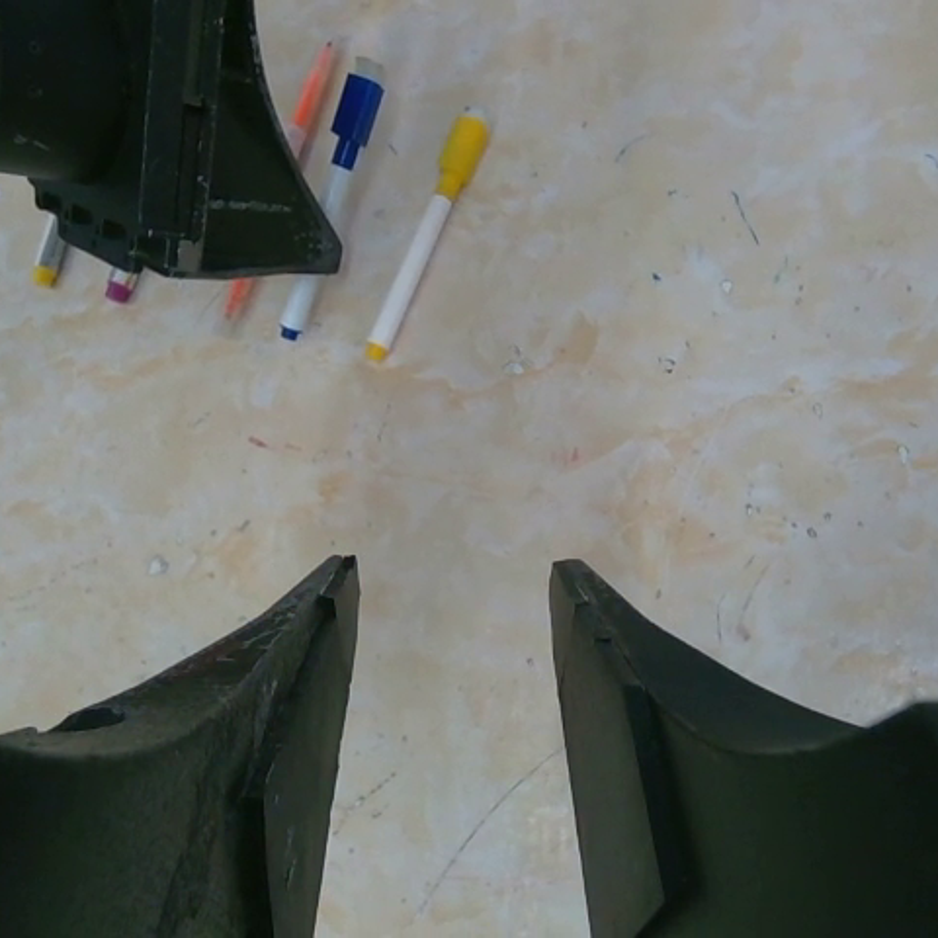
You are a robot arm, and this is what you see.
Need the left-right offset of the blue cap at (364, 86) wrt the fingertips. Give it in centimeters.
Roughly 4.1 cm left.
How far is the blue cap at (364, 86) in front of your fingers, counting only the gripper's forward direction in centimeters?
Roughly 24.8 cm.
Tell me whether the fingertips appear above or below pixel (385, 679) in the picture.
The fingertips appear above pixel (385, 679) in the picture.
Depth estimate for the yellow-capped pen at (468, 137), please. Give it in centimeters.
31.1 cm or so.
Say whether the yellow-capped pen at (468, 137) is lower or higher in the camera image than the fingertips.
In the camera image, the yellow-capped pen at (468, 137) appears higher than the fingertips.
